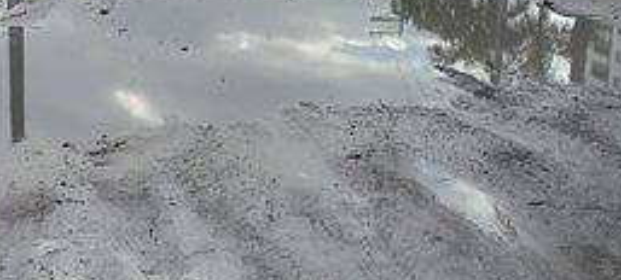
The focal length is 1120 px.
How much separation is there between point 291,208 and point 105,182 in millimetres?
1074

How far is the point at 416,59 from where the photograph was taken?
1013cm

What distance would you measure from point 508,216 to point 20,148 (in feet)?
9.68

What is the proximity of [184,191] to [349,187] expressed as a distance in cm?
89

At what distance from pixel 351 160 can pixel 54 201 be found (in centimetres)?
183

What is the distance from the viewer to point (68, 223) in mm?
5388

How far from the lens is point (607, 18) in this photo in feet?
42.9

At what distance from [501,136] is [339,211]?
2.00 metres

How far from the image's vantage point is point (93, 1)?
13.3 m

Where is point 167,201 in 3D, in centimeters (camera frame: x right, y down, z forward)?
(-74, 32, 577)

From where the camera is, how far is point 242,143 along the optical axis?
22.8 feet

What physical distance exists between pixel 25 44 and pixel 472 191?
563 centimetres

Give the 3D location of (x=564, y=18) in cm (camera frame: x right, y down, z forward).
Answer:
(293, -141, 1299)

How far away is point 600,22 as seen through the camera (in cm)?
1269

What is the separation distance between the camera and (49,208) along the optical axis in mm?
5582

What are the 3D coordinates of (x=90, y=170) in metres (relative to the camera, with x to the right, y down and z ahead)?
(-1.24, 0.17, 6.29)

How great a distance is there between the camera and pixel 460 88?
8878 mm

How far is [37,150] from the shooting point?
668cm

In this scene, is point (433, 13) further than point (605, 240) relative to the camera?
Yes
